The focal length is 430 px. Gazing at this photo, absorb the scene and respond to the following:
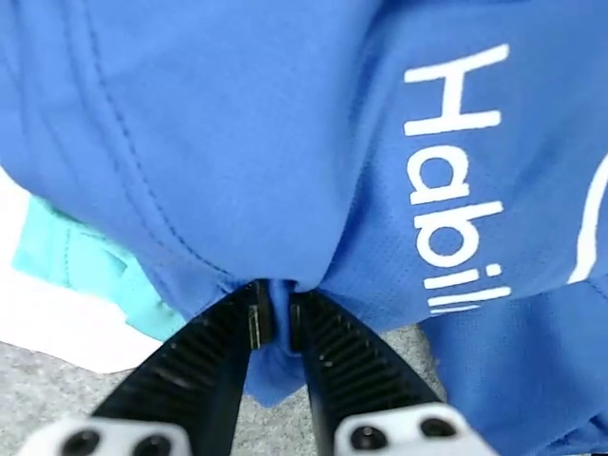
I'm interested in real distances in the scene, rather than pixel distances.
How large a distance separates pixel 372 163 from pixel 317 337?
1.82 inches

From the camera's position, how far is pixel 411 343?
170 mm

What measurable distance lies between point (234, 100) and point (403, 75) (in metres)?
0.041

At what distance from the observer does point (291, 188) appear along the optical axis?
108 mm

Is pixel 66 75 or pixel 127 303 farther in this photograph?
pixel 127 303

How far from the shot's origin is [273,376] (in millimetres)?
139

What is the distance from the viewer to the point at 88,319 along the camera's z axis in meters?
0.159

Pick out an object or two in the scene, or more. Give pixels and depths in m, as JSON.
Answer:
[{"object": "shirt", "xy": [237, 142], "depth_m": 0.103}]

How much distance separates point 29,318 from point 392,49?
153mm

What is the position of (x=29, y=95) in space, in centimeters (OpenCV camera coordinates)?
(-6.5, -3.2, 10.7)

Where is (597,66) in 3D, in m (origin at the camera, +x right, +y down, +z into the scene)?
(0.077, -0.040, 0.109)

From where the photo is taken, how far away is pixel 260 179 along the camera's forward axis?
0.348 ft

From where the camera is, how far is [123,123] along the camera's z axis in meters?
0.102

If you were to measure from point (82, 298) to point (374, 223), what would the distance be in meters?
0.109

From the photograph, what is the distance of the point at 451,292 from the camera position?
126mm

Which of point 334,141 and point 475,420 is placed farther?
point 475,420

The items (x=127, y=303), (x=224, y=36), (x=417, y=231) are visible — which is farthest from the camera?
(x=127, y=303)

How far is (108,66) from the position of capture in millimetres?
100
